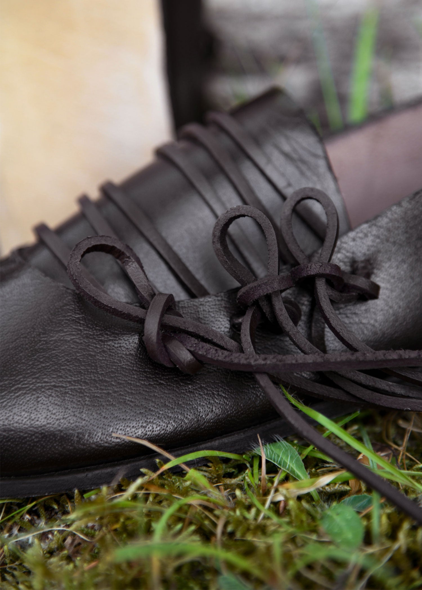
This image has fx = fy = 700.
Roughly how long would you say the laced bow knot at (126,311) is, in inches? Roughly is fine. 2 inches or so.
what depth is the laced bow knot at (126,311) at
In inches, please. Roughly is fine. The camera is 7 inches from the laced bow knot at (126,311).
